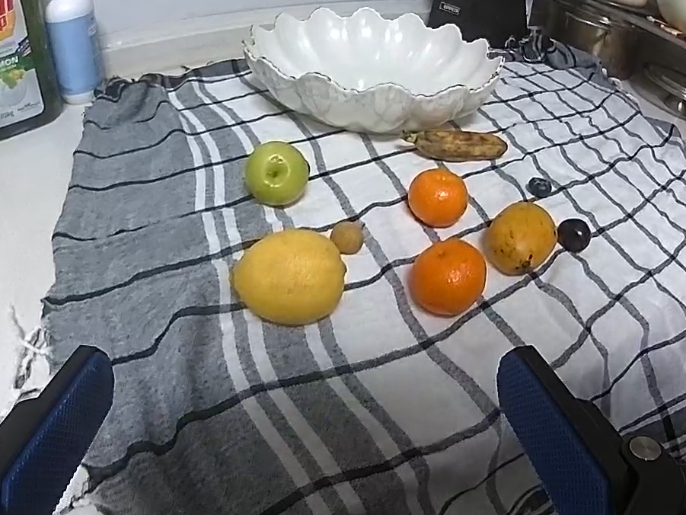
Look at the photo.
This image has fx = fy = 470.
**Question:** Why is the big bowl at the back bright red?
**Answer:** It's white, not red.

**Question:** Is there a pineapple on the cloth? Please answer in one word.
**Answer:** No

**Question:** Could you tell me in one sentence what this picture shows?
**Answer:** Various fruits lie on a checked cloth on a counter, with a scalloped white bowl behind them and two dark blue gripper fingers in the foreground.

**Question:** Which object has the greater depth, the lemon at x=290, y=276 or the small dark berry at x=540, y=188?
**Answer:** Comparing the small dark berry at x=540, y=188 and the lemon at x=290, y=276, the more distant object is the small dark berry.

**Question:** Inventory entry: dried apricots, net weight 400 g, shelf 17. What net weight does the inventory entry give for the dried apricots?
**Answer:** The entry gives a net weight of 400 g.

**Question:** Would you mind estimating how wide the green apple at x=277, y=173 is?
**Answer:** The estimated width of the green apple at x=277, y=173 is 4.8 cm.

**Question:** How far into the scene is the dark plum at x=574, y=234, counting from the camera?
**Answer:** The camera depth at the dark plum at x=574, y=234 is 31.8 cm.

